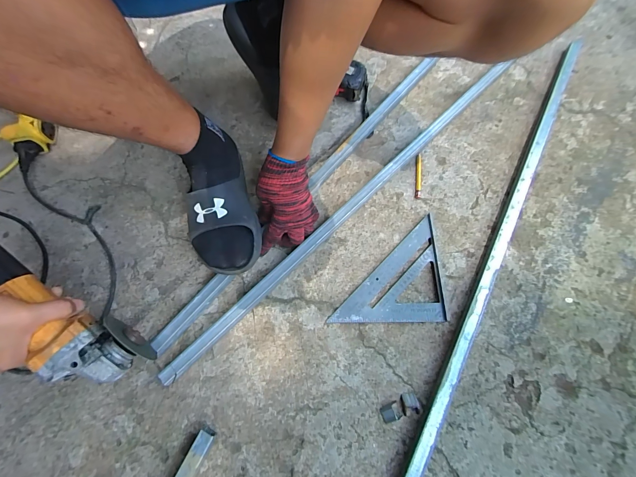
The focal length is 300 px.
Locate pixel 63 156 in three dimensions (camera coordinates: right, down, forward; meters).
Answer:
(-0.512, -0.165, 0.596)

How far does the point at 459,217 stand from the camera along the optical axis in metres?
0.52

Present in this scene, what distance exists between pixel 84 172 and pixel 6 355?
37.5cm

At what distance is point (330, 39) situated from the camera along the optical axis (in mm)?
287

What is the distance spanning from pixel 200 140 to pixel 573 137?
2.223 ft

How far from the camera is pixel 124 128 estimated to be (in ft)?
1.01

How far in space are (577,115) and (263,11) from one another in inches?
24.70

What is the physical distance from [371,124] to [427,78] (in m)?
0.19

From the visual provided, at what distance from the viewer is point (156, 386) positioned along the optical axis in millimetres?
429

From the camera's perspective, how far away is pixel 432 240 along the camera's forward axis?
0.49 m

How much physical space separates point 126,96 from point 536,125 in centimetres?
67.4

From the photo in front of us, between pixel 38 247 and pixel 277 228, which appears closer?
pixel 277 228

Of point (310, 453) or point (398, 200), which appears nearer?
point (310, 453)

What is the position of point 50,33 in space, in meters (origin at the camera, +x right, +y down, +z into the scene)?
(-0.176, -0.135, 0.196)

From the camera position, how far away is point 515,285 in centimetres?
46.9

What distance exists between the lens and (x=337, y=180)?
0.56 m

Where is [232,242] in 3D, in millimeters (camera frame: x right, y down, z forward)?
(-129, 6, 448)

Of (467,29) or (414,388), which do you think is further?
(414,388)

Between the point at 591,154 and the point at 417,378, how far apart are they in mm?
533

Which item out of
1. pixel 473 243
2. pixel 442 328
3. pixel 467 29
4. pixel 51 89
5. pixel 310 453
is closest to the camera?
pixel 51 89

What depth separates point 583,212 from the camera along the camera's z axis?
0.51 metres

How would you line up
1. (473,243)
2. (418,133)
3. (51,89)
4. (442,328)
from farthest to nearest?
(418,133) > (473,243) > (442,328) > (51,89)

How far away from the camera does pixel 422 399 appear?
1.343 ft
